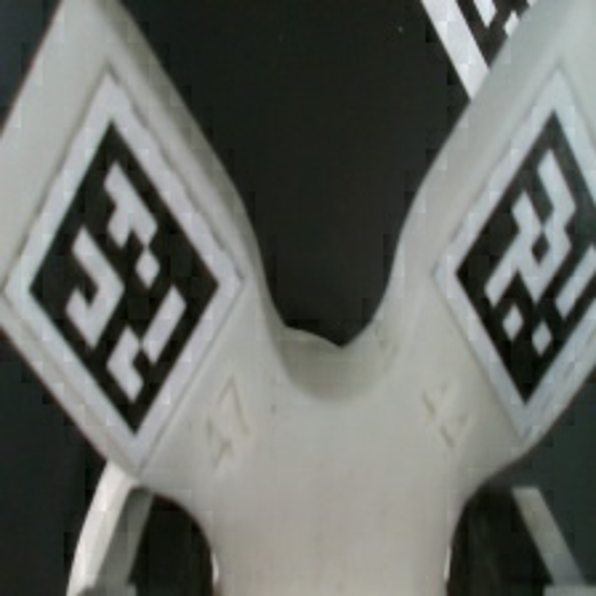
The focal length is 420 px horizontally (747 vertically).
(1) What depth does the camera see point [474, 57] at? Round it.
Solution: Depth: 20 centimetres.
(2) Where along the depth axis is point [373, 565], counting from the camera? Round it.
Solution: Point [373, 565] sits about 8 centimetres away.
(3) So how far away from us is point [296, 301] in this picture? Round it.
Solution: Its depth is about 21 centimetres.
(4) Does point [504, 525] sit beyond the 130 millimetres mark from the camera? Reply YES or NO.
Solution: NO.
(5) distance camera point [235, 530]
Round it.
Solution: It's 7 centimetres away.
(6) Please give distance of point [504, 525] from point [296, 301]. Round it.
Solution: It's about 14 centimetres.
